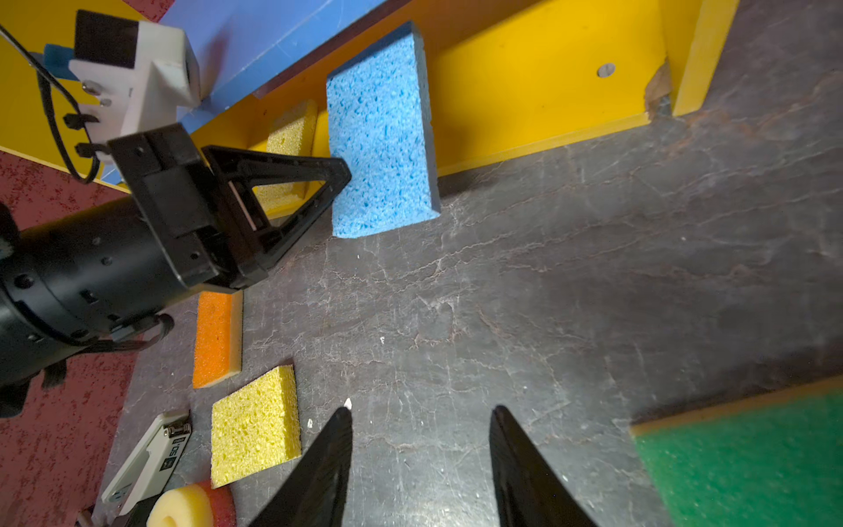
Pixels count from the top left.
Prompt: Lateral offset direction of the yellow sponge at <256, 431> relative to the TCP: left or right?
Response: left

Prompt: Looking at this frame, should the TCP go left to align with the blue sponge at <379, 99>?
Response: yes

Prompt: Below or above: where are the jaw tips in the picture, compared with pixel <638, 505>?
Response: above

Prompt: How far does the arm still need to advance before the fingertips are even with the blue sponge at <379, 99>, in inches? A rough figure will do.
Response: 6 inches

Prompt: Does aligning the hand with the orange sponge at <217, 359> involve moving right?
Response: no

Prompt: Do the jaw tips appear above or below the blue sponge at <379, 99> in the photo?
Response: below

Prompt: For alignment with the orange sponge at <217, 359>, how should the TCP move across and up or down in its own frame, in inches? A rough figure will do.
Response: 9 inches left / 6 inches down

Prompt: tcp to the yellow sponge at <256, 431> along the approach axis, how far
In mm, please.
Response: 118 millimeters

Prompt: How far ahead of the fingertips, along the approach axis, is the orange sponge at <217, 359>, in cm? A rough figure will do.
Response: 19 centimeters

